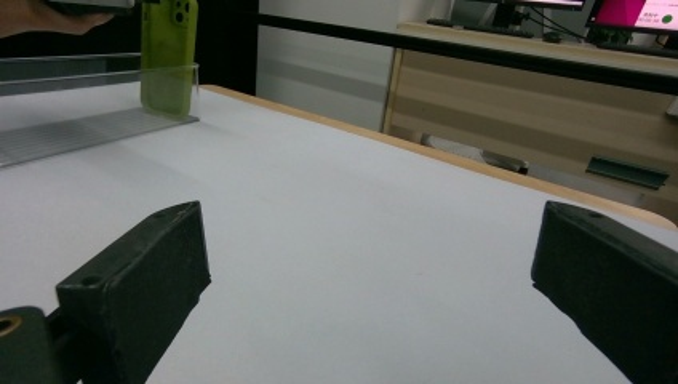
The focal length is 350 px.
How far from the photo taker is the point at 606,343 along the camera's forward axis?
0.072 metres

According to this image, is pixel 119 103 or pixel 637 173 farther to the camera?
pixel 637 173

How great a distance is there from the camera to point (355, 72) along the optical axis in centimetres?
154.9

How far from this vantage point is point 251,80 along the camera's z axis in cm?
158.0

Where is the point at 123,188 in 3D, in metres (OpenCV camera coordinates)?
(-0.188, -0.003, 0.303)

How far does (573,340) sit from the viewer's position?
20.4 cm

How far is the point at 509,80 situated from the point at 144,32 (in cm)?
122.3

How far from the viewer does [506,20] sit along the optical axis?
1.629 m

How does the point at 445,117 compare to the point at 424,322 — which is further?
the point at 445,117

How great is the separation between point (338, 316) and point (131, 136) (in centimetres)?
34.4

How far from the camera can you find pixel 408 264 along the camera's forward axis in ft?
0.823

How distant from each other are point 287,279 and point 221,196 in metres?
0.122

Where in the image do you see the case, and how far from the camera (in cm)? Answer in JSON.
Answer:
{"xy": [167, 55], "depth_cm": 44.7}

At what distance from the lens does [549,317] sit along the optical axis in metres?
0.218

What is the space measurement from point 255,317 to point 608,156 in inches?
55.78

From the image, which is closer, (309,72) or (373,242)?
(373,242)

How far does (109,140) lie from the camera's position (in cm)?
38.4

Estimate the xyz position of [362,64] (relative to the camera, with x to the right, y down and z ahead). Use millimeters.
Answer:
(104, -555, 1521)
